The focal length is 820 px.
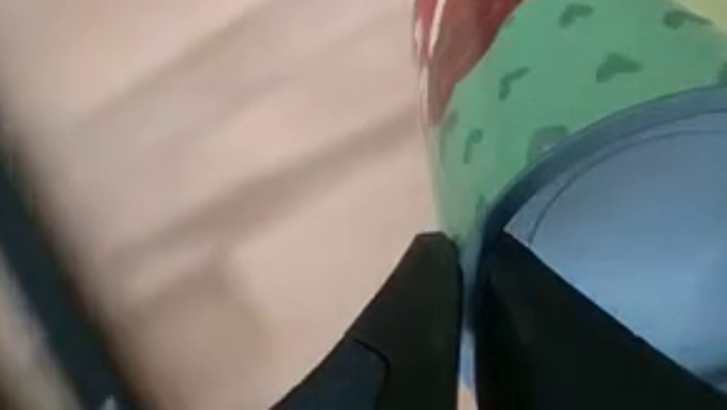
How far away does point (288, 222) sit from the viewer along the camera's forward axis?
1.090ft

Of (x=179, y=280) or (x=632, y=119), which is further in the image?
(x=179, y=280)

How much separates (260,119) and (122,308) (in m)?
0.098

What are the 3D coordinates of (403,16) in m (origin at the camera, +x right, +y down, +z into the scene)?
(0.016, -0.075, 0.317)

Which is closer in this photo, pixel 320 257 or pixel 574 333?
pixel 574 333

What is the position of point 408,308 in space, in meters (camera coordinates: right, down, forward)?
(0.005, 0.010, 0.082)

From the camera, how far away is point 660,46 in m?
0.102

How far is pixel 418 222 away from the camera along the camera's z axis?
326 mm

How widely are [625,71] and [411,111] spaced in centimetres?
22.2

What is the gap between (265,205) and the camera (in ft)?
1.091

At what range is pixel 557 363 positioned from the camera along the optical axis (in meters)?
0.071

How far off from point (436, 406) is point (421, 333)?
1.3 cm

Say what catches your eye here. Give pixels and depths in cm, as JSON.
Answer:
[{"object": "green-and-red can", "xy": [652, 91], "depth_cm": 9.6}]

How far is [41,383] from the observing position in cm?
34.3

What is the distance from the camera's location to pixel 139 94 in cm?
33.4

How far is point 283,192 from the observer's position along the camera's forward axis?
0.331 m

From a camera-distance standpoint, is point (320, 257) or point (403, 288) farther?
point (320, 257)

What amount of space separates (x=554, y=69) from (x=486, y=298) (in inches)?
1.37
